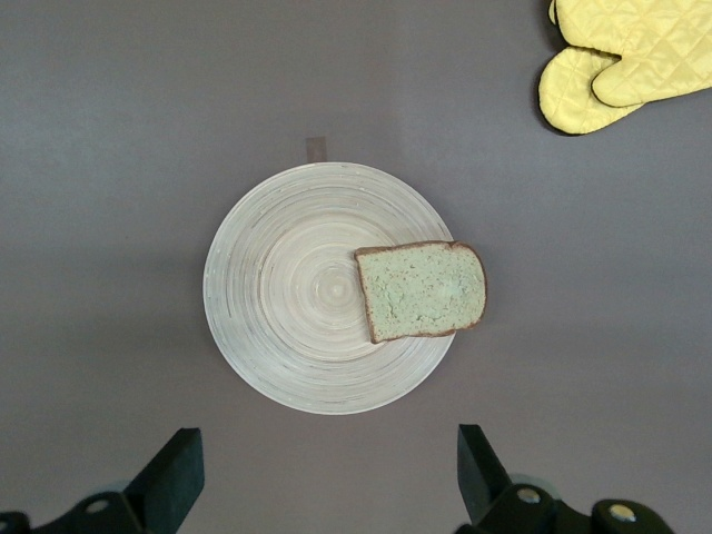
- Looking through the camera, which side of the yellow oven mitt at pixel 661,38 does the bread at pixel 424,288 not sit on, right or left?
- Right.
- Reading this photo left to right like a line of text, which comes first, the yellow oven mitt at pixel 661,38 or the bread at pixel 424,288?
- The bread.
